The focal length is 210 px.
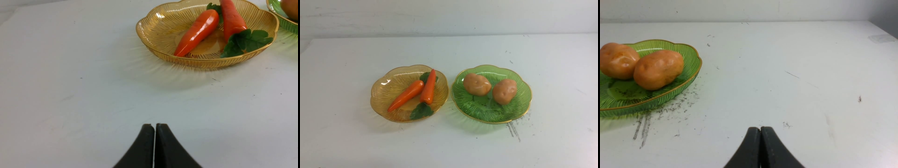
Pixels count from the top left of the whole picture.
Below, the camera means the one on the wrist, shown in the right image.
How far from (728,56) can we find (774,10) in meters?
0.281

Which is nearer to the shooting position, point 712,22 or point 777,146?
point 777,146

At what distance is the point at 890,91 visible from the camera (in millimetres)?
395

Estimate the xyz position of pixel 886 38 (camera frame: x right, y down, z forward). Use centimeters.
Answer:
(38.3, -14.1, 61.1)

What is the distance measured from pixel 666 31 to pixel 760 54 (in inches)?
12.38

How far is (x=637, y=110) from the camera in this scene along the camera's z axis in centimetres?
32.4

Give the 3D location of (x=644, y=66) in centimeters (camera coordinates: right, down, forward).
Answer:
(-18.8, -3.6, 36.5)

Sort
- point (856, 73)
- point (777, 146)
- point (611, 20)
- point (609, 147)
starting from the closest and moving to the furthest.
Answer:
point (777, 146) < point (609, 147) < point (856, 73) < point (611, 20)

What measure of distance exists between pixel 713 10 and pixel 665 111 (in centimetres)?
44.6

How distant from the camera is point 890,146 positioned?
0.945 feet

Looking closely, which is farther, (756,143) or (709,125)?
(709,125)

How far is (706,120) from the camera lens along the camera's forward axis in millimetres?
333

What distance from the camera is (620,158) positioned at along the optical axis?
275 millimetres

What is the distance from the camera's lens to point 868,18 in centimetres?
73.0

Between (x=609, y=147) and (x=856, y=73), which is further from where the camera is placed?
(x=856, y=73)

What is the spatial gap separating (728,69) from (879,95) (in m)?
0.300

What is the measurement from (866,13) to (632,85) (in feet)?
2.407

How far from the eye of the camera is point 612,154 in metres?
0.281

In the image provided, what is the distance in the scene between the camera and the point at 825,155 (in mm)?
277

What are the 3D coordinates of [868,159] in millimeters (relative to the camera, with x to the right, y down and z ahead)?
(146, 92, 271)

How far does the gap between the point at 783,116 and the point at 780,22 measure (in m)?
0.478

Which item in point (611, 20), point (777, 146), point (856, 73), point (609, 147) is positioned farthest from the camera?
point (611, 20)

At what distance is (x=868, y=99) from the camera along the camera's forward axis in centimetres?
37.6
